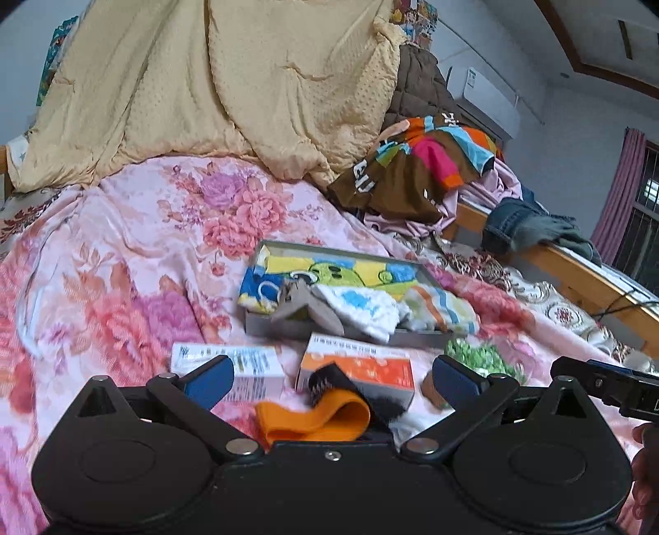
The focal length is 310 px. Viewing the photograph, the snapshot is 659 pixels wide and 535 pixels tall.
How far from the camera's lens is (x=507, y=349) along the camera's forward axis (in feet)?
1.298

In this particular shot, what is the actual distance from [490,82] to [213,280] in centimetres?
205.7

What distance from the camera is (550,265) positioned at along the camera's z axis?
58.5 centimetres

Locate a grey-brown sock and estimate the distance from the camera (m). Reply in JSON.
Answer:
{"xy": [305, 305], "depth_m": 0.361}

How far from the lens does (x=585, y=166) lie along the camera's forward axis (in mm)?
2045

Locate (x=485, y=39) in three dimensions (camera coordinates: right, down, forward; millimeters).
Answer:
(1111, -1783, 1497)

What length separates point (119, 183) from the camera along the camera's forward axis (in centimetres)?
56.1

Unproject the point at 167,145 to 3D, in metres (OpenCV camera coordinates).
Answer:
(-0.431, -0.360, 0.657)

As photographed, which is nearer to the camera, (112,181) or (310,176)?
(112,181)

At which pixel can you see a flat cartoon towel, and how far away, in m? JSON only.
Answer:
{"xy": [330, 272], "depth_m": 0.606}

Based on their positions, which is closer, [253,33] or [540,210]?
[540,210]

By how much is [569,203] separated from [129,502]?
10.825ft

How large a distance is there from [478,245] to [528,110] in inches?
98.69

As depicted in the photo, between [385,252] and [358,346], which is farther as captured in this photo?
[385,252]

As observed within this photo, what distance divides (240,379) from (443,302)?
32.5 centimetres

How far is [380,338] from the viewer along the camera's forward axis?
399mm

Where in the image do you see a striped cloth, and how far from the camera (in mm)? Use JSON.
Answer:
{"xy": [441, 309], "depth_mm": 448}

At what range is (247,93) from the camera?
0.845 metres

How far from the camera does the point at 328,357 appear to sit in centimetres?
34.0

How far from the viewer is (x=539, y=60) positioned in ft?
5.819
